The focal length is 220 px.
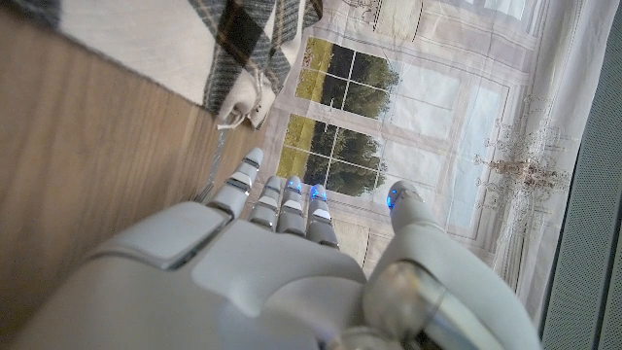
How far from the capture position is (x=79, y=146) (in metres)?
0.109

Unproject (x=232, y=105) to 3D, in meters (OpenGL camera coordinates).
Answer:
(-0.090, 0.078, -0.236)

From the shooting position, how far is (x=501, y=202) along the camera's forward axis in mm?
583

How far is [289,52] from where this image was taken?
285 millimetres

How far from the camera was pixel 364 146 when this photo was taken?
1.845 ft

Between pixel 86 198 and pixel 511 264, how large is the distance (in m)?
0.835

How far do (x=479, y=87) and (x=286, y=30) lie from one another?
585mm

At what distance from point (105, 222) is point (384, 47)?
25.04 inches

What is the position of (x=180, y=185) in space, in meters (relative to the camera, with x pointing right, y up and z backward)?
(-0.132, -0.003, -0.212)

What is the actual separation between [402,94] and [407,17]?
0.620ft

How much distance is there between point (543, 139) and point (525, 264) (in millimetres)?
319

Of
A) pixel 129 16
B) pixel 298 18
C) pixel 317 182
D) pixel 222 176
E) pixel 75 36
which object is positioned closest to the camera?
pixel 75 36

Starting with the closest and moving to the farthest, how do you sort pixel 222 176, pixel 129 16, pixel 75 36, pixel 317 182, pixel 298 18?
pixel 75 36
pixel 129 16
pixel 298 18
pixel 222 176
pixel 317 182

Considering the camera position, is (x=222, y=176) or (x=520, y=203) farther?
(x=520, y=203)

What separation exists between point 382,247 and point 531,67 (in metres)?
0.611

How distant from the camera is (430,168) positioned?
1.880ft

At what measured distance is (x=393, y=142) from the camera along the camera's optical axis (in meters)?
0.566

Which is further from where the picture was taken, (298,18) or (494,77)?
(494,77)

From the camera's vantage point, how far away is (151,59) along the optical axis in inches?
5.35

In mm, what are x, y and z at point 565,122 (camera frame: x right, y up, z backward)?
(690, 151, -596)

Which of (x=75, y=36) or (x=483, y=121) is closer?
(x=75, y=36)

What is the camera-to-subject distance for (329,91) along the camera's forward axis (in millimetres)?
558

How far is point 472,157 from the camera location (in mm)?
583
